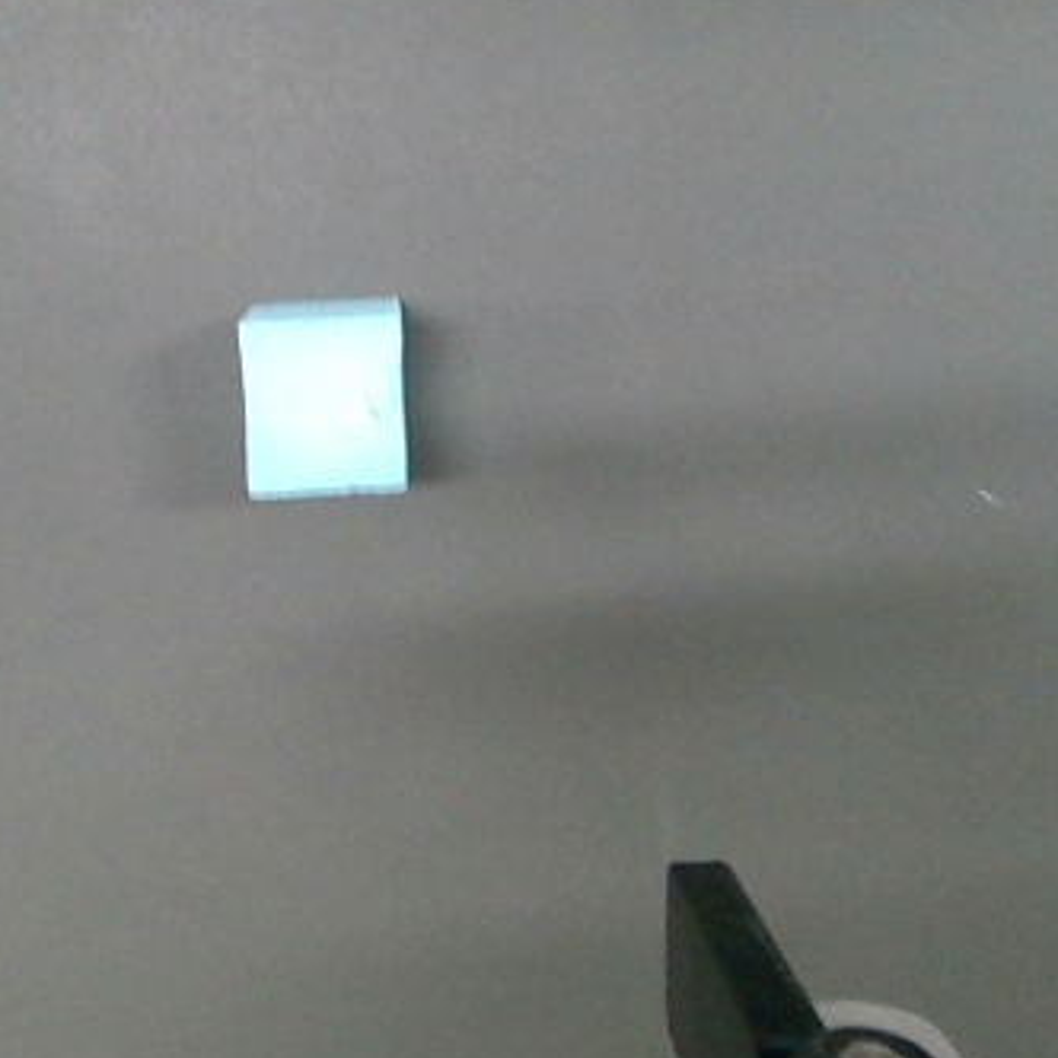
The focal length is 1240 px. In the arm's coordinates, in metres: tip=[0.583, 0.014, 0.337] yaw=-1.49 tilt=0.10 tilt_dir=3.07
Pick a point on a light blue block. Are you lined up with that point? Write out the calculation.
Light blue block: pixel (326, 399)
Where the gripper would land: (377, 473)
Offset right in the image: about -0.016 m
Offset up in the image: about 0.036 m
Image right, in the arm's axes = (cos(yaw), sin(yaw)) = (cos(-1.49), sin(-1.49)) = (0.081, -0.997)
Image up, in the arm's axes = (-sin(yaw), cos(yaw)) = (0.997, 0.081)
Move = offset right * image right + offset up * image up = -0.016 * (0.081, -0.997) + 0.036 * (0.997, 0.081) = (0.035, 0.019) m
Target = tip + move = (0.583, 0.014) + (0.035, 0.019) = (0.618, 0.033) m
Length of the move = sqrt(0.035^2 + 0.019^2) = 0.040 m
Lined up (within 0.02 m)? 0.040 >= 0.02, so no
